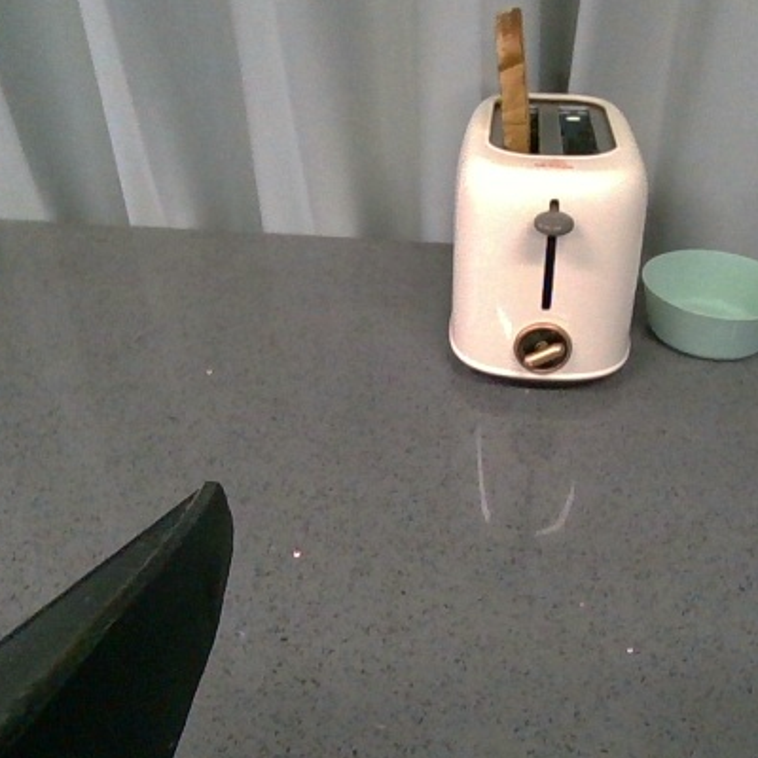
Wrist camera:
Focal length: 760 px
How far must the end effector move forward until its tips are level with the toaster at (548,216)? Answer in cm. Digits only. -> 36.5
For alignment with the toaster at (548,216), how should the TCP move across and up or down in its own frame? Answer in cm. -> 4.7 right / 8.8 down
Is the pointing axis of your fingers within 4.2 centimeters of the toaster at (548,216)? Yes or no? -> no
